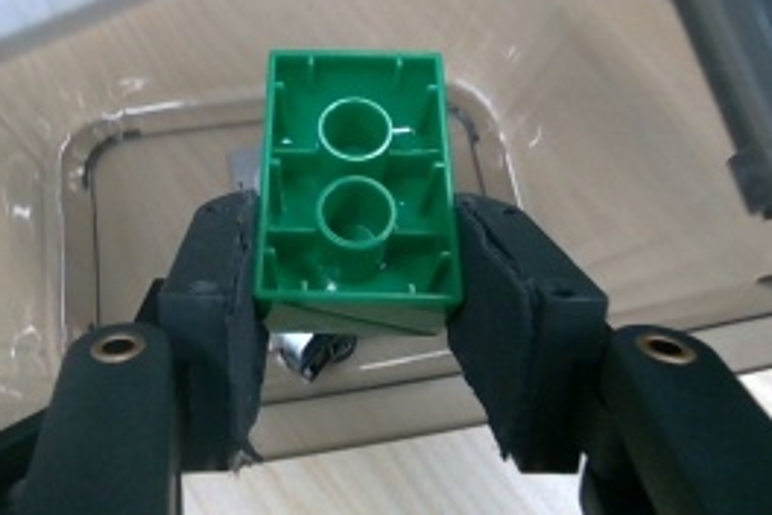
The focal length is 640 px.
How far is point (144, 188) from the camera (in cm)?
26.7
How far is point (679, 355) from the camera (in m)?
0.07
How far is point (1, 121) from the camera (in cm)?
27.5
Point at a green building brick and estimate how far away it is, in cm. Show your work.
Position in the image: (355, 185)
Endpoints: (258, 193), (451, 193)
Apparent span = 451 - 258 = 193 px
Physical span: about 2.8 cm
Depth = focal length * physical span / apparent span = 640 * 2.8 / 193 = 9.3 cm
